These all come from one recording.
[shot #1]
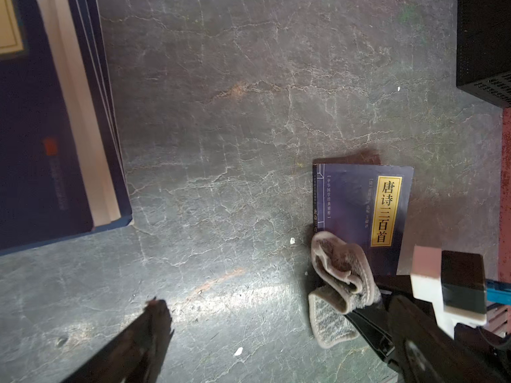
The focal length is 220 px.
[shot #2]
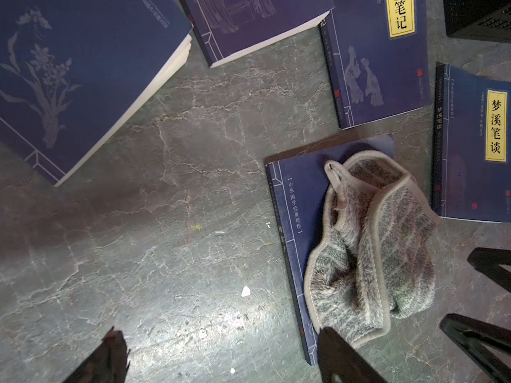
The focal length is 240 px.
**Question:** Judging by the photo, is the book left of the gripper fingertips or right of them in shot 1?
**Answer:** right

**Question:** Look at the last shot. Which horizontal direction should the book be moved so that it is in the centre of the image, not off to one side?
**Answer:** left

